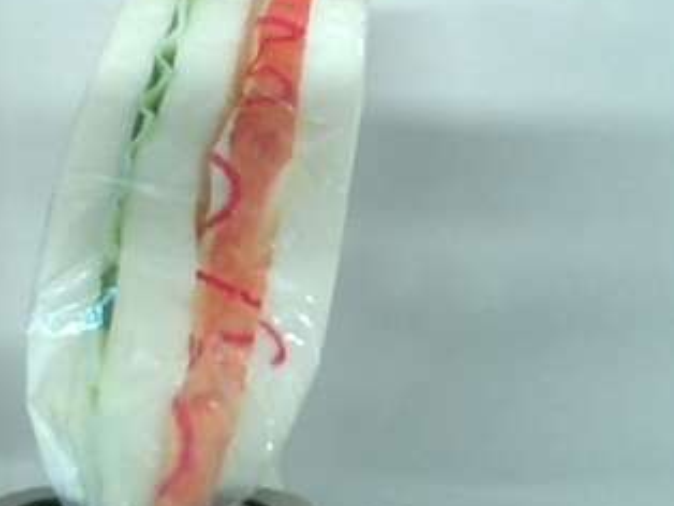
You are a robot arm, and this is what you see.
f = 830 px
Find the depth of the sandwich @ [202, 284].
The depth is 12.4 centimeters.
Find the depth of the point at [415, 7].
The depth is 23.9 centimeters.
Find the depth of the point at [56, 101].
The depth is 23.6 centimeters.
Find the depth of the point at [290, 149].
The depth is 13.2 centimeters.
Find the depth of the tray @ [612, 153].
The depth is 25.8 centimeters.
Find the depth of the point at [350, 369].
The depth is 27.3 centimeters.
